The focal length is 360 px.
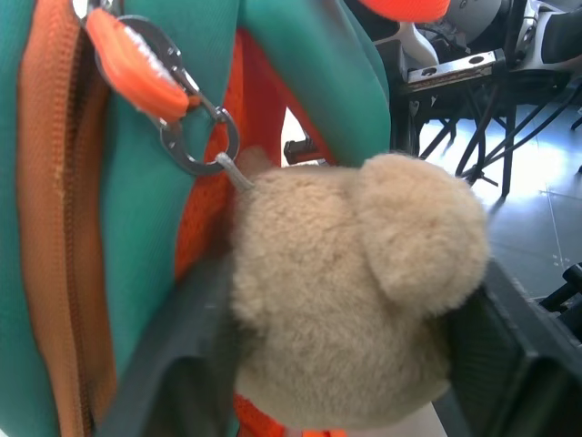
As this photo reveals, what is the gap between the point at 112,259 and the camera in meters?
0.069

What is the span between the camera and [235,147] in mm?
77

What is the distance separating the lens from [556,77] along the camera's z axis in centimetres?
24.1

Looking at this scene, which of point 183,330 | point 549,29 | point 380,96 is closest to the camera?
point 183,330

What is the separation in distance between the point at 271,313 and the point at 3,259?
54 millimetres

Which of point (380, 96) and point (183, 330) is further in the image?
point (380, 96)

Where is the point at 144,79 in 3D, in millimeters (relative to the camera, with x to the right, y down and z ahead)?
(-25, -24, 61)

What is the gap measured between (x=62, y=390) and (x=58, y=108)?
0.206 feet

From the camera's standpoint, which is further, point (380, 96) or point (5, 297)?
point (380, 96)

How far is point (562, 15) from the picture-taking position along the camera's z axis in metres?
0.236

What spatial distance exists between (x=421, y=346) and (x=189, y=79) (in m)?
0.070

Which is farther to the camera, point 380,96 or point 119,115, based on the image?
point 380,96

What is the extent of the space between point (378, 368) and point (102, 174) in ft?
0.218

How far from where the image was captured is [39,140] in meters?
0.063

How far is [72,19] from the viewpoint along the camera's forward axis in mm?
60

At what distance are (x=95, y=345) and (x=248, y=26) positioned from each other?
8.0cm

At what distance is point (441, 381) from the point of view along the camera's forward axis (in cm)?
7.7

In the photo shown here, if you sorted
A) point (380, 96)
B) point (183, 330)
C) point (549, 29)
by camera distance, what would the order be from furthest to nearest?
point (549, 29) → point (380, 96) → point (183, 330)

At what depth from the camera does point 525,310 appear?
6.2cm

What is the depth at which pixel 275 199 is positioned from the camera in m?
0.076

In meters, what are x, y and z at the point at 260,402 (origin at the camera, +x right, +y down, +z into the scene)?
(-0.007, 0.041, 0.080)

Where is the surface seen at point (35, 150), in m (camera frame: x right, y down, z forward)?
(-0.046, -0.012, 0.064)
